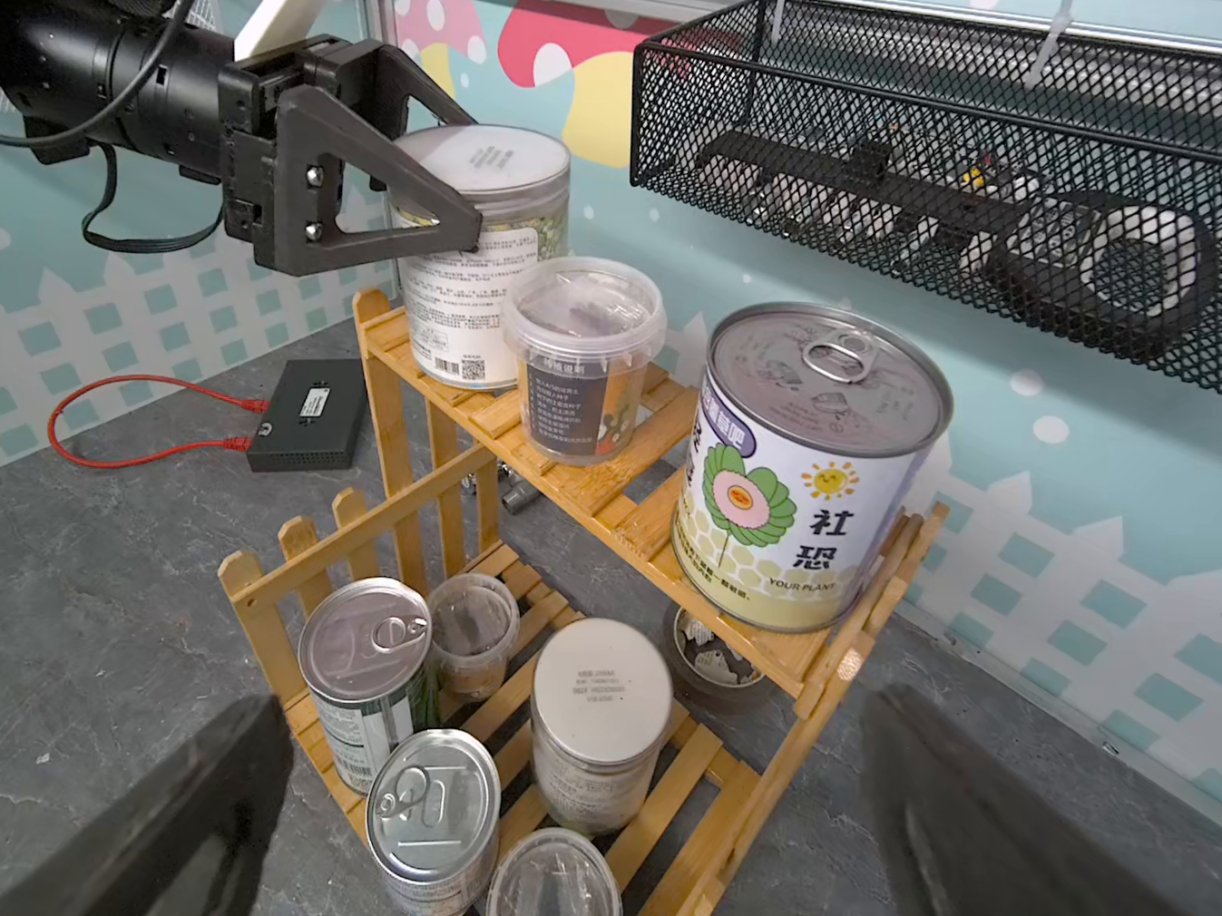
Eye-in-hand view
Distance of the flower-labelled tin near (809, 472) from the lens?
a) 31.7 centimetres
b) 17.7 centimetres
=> b)
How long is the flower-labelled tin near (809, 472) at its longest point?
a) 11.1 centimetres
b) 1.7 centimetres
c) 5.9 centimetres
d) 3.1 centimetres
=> a)
